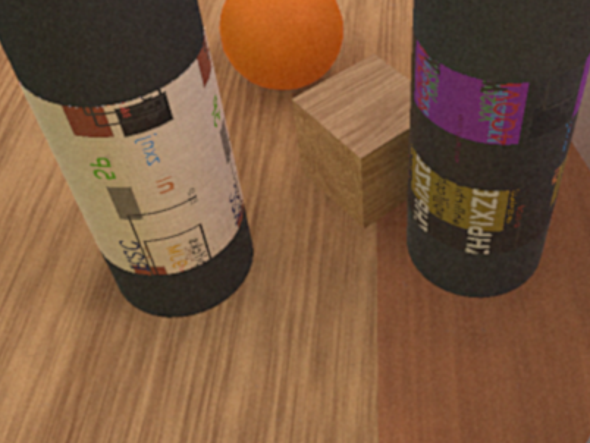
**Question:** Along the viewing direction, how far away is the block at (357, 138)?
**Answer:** Its depth is about 15.5 inches.

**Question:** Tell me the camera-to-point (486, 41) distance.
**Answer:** Depth: 10.5 inches.

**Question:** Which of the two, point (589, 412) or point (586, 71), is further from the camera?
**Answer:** Probably point (589, 412).

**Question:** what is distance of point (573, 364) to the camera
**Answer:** Point (573, 364) sits about 14.4 inches away.

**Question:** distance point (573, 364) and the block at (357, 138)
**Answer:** They're about 6.2 inches apart.

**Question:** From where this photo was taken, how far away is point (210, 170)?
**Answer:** Approximately 13.6 inches.

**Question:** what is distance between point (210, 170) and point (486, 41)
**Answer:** The distance is about 5.5 inches.

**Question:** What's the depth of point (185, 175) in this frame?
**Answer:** It's 13.1 inches away.

